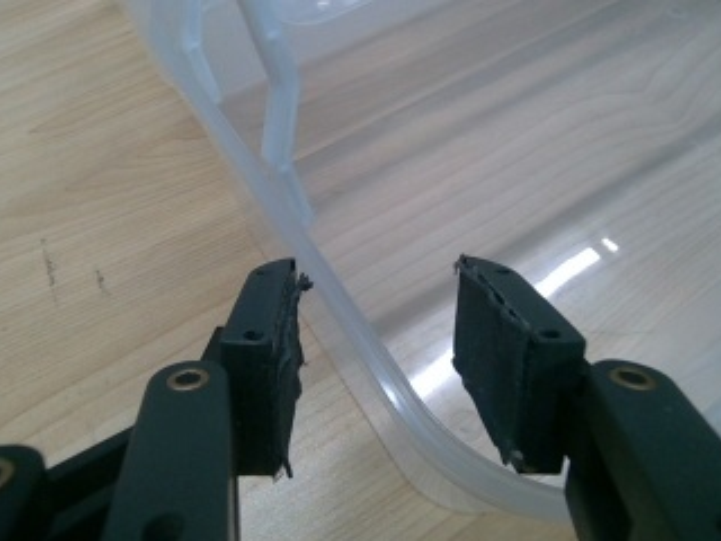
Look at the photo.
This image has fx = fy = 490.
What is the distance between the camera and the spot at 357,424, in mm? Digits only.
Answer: 184
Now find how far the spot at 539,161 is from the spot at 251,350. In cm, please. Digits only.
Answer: 21.0
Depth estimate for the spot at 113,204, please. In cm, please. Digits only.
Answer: 23.9
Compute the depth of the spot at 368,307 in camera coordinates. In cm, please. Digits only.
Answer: 20.8
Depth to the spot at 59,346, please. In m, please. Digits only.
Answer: 0.202
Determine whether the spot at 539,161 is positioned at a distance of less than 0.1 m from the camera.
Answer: No.
